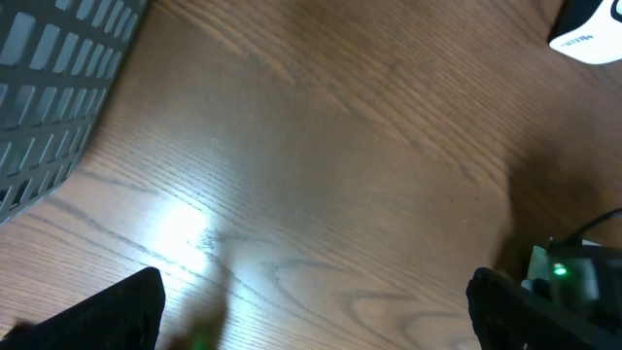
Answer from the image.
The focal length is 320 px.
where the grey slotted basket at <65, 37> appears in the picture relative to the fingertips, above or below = above
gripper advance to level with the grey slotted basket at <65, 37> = 14 centimetres
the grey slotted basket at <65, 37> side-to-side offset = left by 15 centimetres
